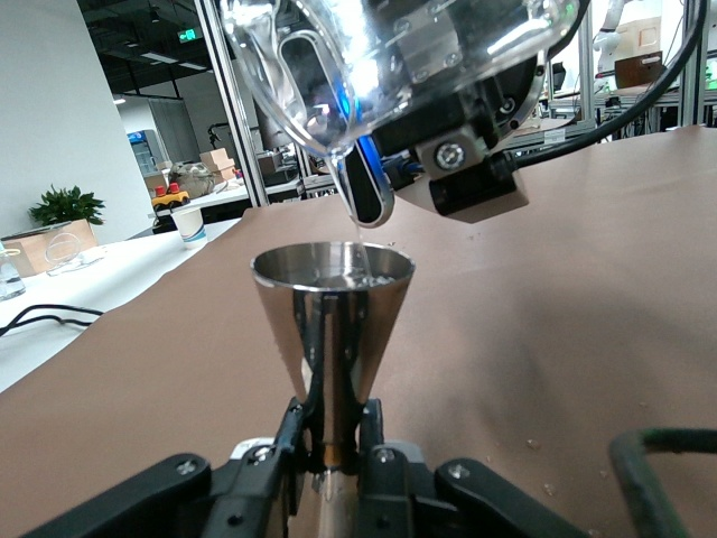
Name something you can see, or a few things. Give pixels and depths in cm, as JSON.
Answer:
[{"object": "shiny metal cone-shaped jigger", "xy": [331, 308], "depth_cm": 10.3}]

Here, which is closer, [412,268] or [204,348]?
[412,268]

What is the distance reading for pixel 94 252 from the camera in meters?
1.19

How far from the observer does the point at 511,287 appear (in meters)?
0.44

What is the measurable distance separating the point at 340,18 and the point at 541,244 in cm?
45.0

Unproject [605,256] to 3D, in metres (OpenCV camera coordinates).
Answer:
(0.263, -0.019, 0.466)

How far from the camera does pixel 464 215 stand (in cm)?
24.0

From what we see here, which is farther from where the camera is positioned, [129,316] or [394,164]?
[129,316]

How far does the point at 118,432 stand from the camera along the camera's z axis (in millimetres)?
342

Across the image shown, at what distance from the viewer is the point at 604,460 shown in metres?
0.23

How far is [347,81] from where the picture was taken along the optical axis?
16.7 centimetres

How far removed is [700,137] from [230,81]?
3.695ft

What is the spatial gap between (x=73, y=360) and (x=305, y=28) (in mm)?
495

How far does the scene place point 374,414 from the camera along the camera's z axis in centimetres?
14.9

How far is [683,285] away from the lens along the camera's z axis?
14.79 inches

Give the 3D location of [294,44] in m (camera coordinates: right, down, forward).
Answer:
(-0.026, -0.089, 0.167)

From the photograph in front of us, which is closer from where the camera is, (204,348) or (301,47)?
(301,47)

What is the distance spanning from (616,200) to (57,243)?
130.2cm
